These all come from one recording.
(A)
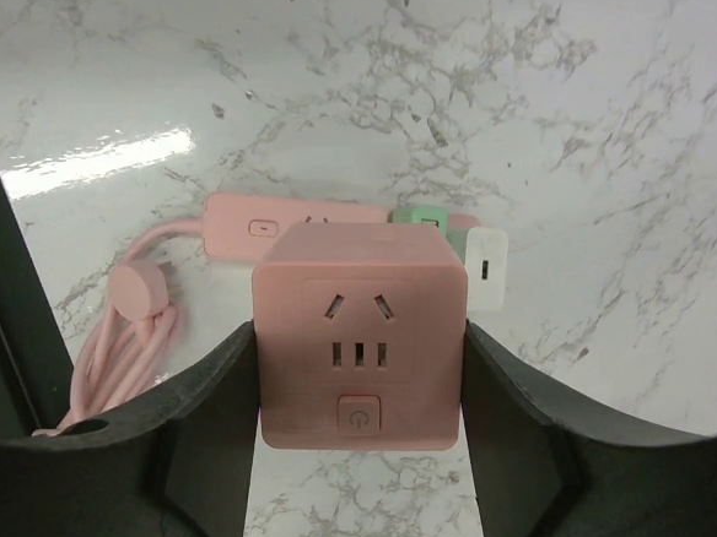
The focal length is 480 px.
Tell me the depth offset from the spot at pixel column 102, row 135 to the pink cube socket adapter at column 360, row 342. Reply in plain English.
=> -18.0 cm.
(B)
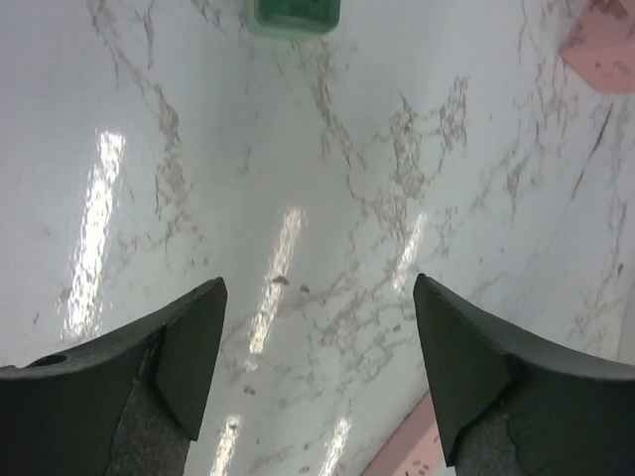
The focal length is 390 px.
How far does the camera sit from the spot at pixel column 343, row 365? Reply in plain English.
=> Around 31.6 cm.
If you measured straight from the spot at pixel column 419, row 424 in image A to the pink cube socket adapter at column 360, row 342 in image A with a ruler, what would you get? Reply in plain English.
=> That's roughly 2.9 cm.
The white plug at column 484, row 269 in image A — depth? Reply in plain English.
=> I'd say 30.6 cm.
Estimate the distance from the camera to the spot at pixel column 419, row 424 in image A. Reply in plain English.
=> Its depth is about 13.5 cm.
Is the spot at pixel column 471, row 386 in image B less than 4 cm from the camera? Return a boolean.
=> False
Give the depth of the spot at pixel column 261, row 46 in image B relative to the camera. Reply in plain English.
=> Estimated at 22.5 cm.
